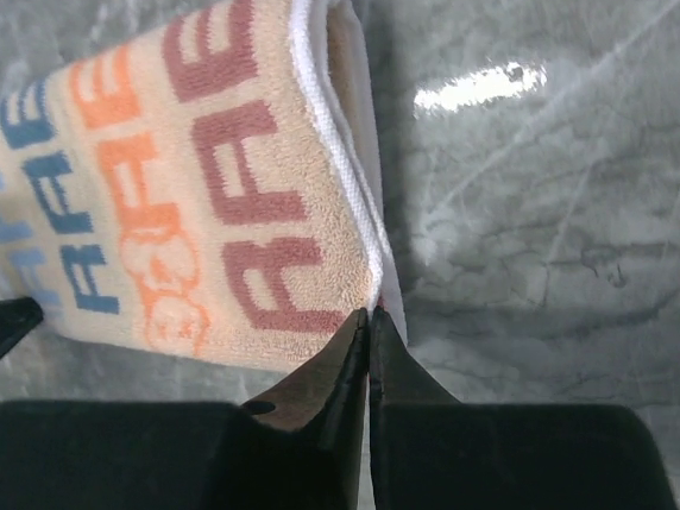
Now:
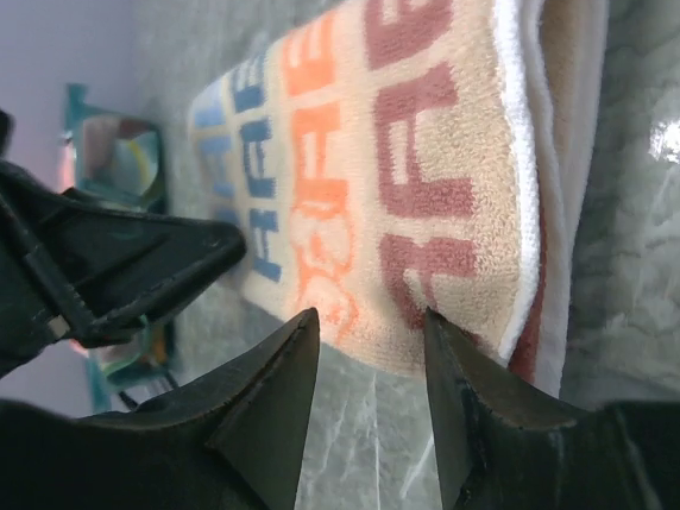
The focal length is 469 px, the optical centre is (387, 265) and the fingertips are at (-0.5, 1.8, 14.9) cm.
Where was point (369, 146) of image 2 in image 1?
[194, 169]
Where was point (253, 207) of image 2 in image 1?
[65, 244]
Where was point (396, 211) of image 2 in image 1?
[232, 220]
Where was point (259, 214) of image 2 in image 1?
[75, 250]
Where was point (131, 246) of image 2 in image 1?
out of view
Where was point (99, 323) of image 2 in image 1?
out of view
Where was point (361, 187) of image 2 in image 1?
[194, 206]
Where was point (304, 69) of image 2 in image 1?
[102, 103]
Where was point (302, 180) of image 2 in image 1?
[125, 209]
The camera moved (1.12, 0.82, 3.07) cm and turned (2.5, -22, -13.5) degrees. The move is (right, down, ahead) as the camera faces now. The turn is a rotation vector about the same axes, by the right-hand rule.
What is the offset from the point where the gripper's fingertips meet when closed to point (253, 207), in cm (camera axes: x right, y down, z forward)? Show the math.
Same point in image 1: (65, 244)
Lens distortion: small, but the point shifts too little to triangulate reliably
Depth ≈ 23.9 cm
Right of the camera = (x - centre x) * depth / focal length = (253 - 387) * 23.9 / 469 = -6.8 cm
Down from the camera = (y - centre y) * depth / focal length = (207 - 265) * 23.9 / 469 = -3.0 cm
Offset = (right, down, depth) - fingertips = (-6.8, -3.0, 23.9) - (-0.5, 1.8, 14.9) = (-6.3, -4.8, 9.0) cm
Between the fingers? no
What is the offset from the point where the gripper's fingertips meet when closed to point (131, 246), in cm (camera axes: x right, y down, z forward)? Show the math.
Same point in image 1: out of view, so can't triangulate
Depth ≈ 23.7 cm
Right of the camera ≈ -13.1 cm
Down from the camera ≈ -1.0 cm
Offset = (right, down, depth) - fingertips = (-13.1, -1.0, 23.7) - (-0.5, 1.8, 14.9) = (-12.6, -2.8, 8.8) cm
Between the fingers? no
